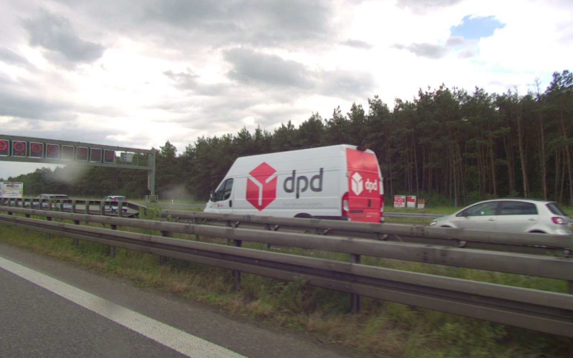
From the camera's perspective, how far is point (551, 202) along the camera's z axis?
11.3 metres

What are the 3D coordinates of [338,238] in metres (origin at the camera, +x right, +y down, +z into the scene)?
(1.02, 1.14, 7.80)

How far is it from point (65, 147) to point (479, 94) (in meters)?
52.6

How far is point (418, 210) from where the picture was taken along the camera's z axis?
8.61 m

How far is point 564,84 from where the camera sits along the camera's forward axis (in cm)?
3955

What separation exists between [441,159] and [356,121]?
148 feet

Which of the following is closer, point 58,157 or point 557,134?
point 557,134

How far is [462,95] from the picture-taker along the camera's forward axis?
48.2 m

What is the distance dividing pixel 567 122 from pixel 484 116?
8302 millimetres

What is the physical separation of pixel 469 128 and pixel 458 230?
142ft

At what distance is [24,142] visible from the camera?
1932 inches

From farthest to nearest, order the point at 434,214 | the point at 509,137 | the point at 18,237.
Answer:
the point at 509,137, the point at 18,237, the point at 434,214

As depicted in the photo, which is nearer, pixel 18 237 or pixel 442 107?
pixel 18 237

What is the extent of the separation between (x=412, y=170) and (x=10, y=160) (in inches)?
2104

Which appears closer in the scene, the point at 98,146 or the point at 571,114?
the point at 571,114

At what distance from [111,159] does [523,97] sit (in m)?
54.5

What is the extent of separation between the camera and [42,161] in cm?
5046

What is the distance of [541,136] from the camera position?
46.7 metres

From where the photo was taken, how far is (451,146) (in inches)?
1879

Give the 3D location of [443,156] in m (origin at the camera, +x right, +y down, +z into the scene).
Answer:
(3.30, -0.46, 8.36)

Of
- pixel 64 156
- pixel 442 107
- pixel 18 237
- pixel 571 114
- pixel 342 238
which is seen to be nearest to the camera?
pixel 342 238

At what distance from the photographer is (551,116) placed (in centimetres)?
4652

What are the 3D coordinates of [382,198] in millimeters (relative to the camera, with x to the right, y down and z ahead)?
(2232, 444, 9156)
